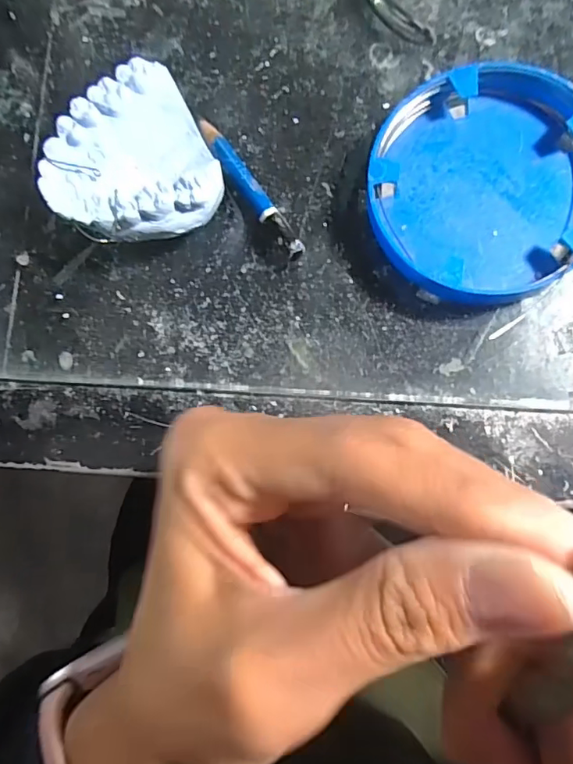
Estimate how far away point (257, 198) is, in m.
0.19
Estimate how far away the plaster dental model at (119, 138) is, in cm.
18.8
